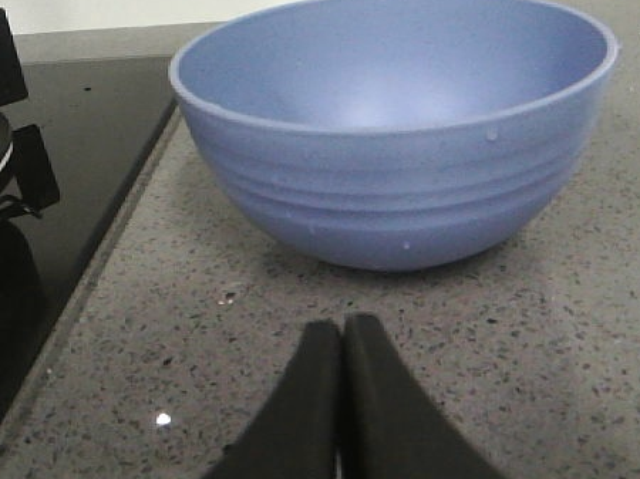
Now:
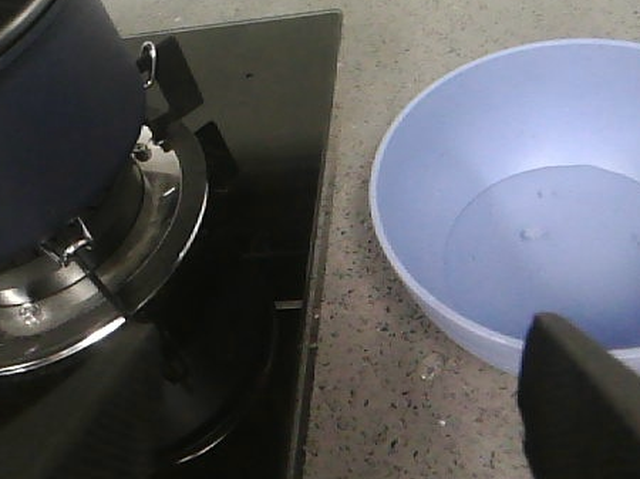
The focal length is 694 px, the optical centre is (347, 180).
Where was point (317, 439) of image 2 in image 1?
[69, 363]
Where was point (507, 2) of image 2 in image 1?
hidden
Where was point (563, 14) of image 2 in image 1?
hidden
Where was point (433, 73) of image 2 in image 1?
hidden
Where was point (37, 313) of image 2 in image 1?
out of view
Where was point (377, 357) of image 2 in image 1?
[168, 289]
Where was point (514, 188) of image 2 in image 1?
hidden
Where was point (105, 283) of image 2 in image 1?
out of view
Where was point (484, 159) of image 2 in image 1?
[316, 119]
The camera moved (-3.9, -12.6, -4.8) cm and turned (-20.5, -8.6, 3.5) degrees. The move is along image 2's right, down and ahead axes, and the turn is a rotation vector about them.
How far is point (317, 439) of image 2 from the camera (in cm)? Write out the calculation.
In image 1: (69, 363)
Lens distortion: small
With the camera's turn undone = (69, 363) rotated by (20.5, 8.6, -3.5) degrees = (194, 120)
Disparity in y = 120 − 439 = -319 px
Pixels from centre = 120 − 180 = -60 px
Depth = (focal length × move down − pixels from centre × move ahead) / disparity = (694 × (-12.6) − (-60) × (-4.8)) / (-319) = (-8744.4 − 288) / (-319) = -9032.4 / (-319) = 28.3 cm
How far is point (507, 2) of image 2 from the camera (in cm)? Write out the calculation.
In image 1: hidden, so can't triangulate
Estimated depth ≈ 45.0 cm
